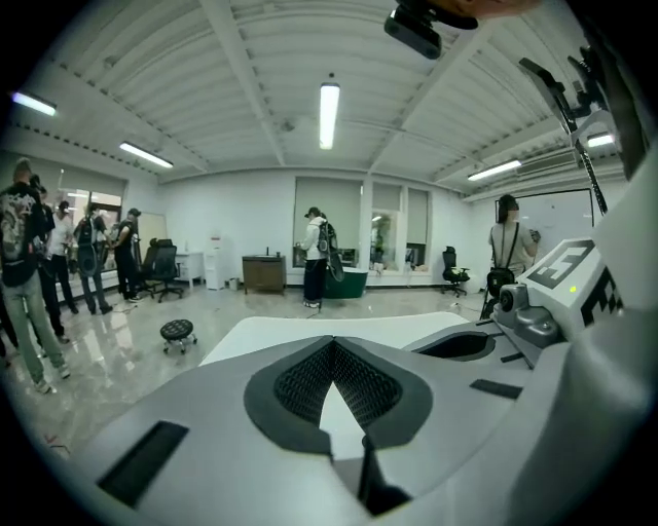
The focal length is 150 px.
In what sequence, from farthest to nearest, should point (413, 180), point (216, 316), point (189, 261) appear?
point (413, 180) > point (189, 261) > point (216, 316)

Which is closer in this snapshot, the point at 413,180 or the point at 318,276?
the point at 318,276

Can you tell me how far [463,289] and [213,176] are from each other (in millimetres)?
6840

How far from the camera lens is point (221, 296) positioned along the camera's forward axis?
8.264ft

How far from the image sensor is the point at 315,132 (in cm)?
212.6

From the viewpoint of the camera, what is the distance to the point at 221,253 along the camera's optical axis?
2.926 meters

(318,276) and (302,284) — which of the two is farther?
(302,284)

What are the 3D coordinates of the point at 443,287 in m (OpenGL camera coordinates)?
(3.067, -0.717, -3.669)

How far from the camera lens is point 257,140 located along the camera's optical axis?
2.221m

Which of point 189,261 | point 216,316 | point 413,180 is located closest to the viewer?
point 216,316

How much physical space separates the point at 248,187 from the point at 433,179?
4416 mm

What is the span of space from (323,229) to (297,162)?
1.903 metres

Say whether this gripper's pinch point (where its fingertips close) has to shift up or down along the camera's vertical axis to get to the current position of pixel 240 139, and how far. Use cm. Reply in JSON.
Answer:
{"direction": "up", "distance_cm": 222.1}

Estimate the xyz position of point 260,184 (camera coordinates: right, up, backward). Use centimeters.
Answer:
(-158.0, 172.6, -312.2)

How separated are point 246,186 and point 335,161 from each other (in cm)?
207.0

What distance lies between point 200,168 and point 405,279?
544.9cm

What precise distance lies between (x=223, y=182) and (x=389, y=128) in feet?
11.661

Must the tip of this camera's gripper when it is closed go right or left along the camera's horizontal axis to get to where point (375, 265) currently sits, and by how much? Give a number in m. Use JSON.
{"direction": "right", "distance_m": 1.046}

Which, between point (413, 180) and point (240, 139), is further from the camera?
point (413, 180)

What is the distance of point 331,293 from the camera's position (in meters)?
2.858

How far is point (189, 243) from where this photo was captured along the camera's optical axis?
119.94 inches

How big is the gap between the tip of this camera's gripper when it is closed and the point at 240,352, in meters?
0.677

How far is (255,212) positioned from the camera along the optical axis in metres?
3.182

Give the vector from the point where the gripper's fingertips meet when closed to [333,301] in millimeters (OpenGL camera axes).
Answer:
(41, -685, -2653)

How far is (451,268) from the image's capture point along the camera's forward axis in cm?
327.0

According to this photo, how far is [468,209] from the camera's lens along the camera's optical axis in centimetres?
356.5

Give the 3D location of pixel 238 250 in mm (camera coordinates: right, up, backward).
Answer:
(-2101, 244, -3213)
